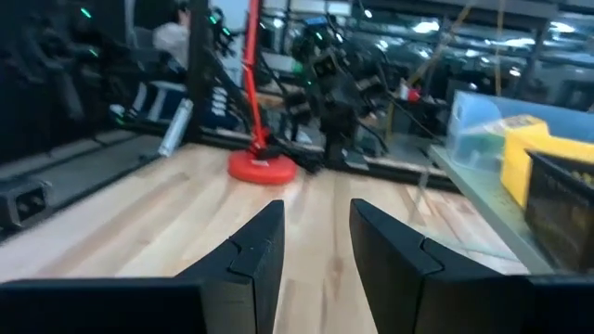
Query: Would you say the basket at (x=560, y=205) is left or right of the gripper?
a) left
b) right
Result: b
Query: Range to the basket at (x=560, y=205)?
a) 17.7 cm
b) 29.3 cm
Result: a
